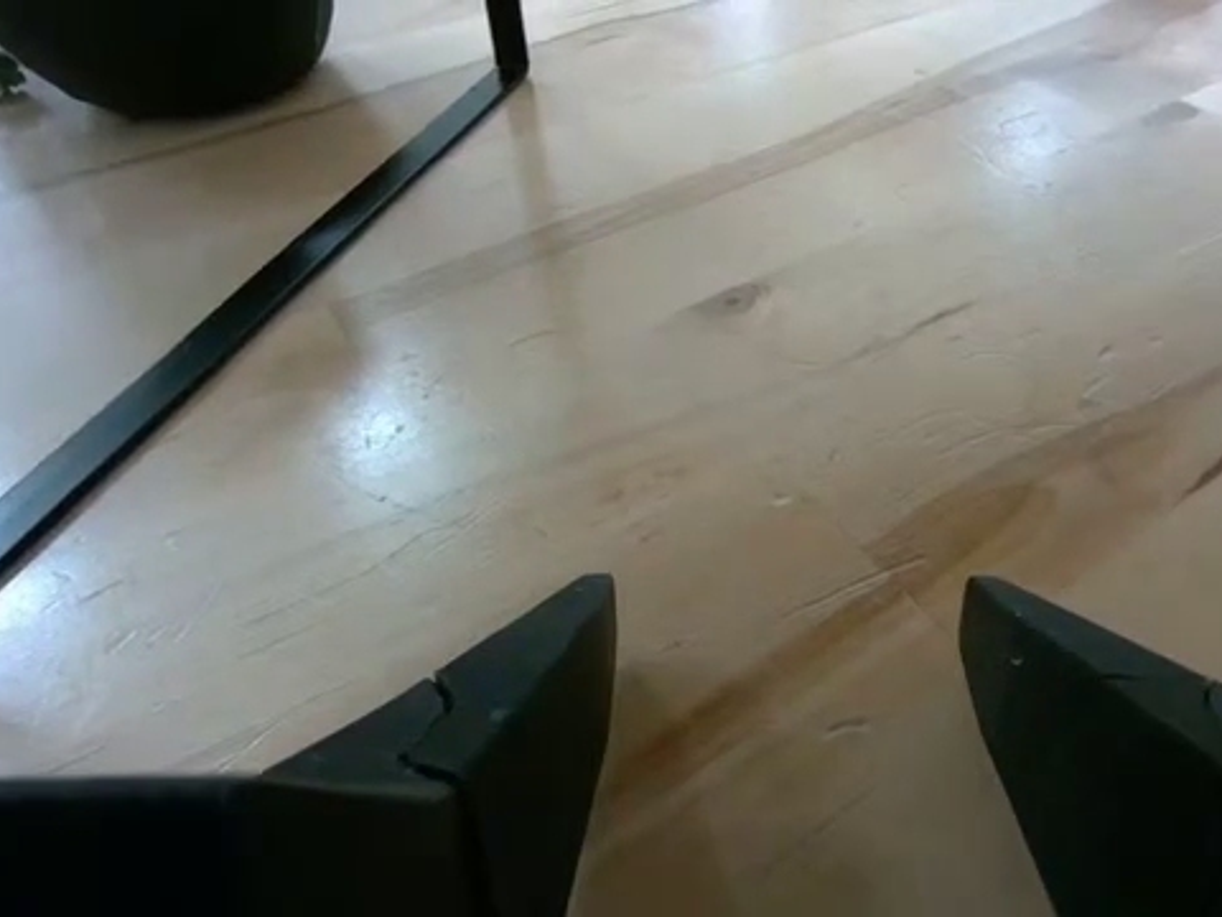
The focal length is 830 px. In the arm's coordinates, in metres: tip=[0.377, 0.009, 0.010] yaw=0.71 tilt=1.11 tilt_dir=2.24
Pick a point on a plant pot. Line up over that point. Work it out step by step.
Plant pot: pixel (159, 59)
Spot straight below the gripper: (787, 635)
Offset right in the image ~ -0.154 m
Offset up in the image ~ 0.158 m
Image right, in the arm's axes = (cos(yaw), sin(yaw)) = (cos(0.71), sin(0.71)) = (0.758, 0.652)
Image up, in the arm's axes = (-sin(yaw), cos(yaw)) = (-0.652, 0.758)
Move = offset right * image right + offset up * image up = -0.154 * (0.758, 0.652) + 0.158 * (-0.652, 0.758) = (-0.220, 0.019) m
New position = tip + move = (0.377, 0.009) + (-0.220, 0.019) = (0.157, 0.028) m
Length of the move = sqrt((-0.220)**2 + 0.019**2) = 0.221 m
Already lined up (within 0.02 m)? 0.221 >= 0.02, so no
